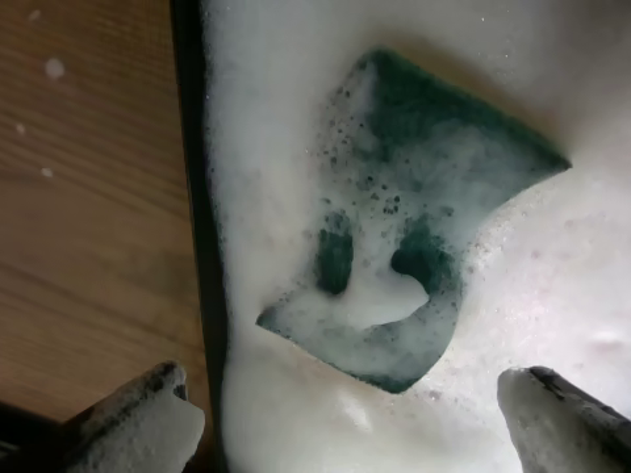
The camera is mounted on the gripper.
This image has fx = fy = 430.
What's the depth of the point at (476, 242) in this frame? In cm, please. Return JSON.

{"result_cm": 14.6}

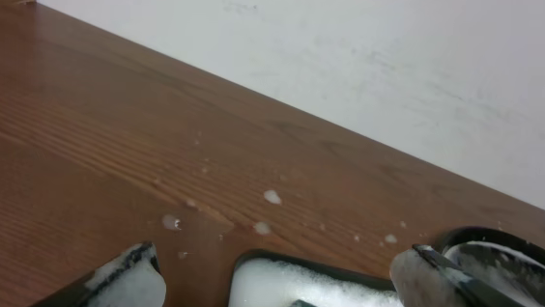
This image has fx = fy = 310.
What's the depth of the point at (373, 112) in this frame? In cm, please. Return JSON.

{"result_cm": 58.2}

